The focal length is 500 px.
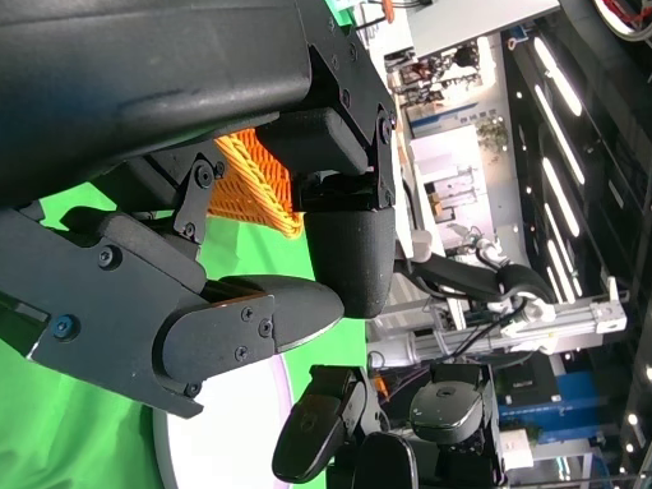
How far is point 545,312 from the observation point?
232.8 cm

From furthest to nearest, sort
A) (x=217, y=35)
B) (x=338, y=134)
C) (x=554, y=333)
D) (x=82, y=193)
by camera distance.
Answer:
(x=554, y=333), (x=82, y=193), (x=338, y=134), (x=217, y=35)

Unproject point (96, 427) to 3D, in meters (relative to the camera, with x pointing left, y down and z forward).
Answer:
(0.128, 0.102, 0.277)

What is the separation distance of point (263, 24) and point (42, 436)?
0.841 feet

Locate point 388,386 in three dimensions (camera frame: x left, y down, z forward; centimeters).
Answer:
(-36.1, 82.2, 292.0)

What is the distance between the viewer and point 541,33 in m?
4.88

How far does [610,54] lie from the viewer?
14.951 ft

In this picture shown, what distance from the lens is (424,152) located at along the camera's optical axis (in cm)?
525.8

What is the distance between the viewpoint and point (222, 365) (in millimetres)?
101

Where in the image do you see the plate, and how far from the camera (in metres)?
(225, 461), 0.386 metres

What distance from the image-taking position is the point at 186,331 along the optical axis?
0.09 m

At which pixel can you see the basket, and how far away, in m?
(257, 180), 0.356 m

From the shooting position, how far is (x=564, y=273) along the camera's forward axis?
5404 mm

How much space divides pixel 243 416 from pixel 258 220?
166mm

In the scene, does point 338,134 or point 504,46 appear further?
point 504,46

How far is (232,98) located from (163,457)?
295mm

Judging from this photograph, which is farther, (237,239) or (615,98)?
(615,98)

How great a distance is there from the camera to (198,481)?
347mm
